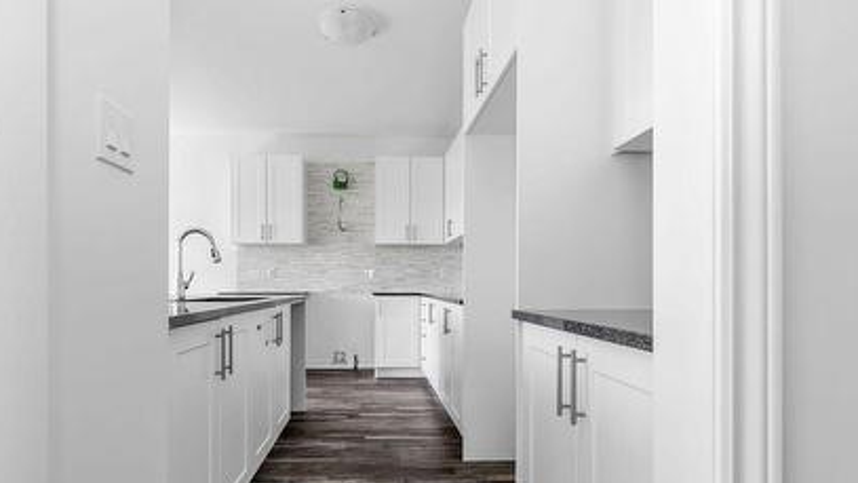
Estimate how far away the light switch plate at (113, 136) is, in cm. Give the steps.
Opposite edges: (102, 97), (132, 175)
Real size ≈ 14.4 cm
Size in the image = √((132 - 102)² + (175 - 97)²) = 84 px
Focal length ≈ 570 px
Depth = focal length × real size / size in the image = 570 × 14.4 / 84 = 97.7 cm
